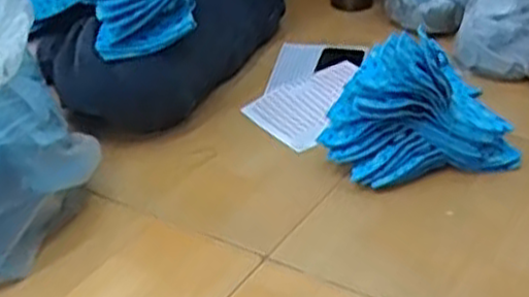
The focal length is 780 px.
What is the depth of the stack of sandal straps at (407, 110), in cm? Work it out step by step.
Edge pixels: (321, 132), (511, 130)
Real span: about 25.1 cm
Span in pixels = sqrt((511 - 321)^2 + (132 - 130)^2) = 190 px
Depth = focal length * real span / span in pixels = 780 * 25.1 / 190 = 103.0 cm
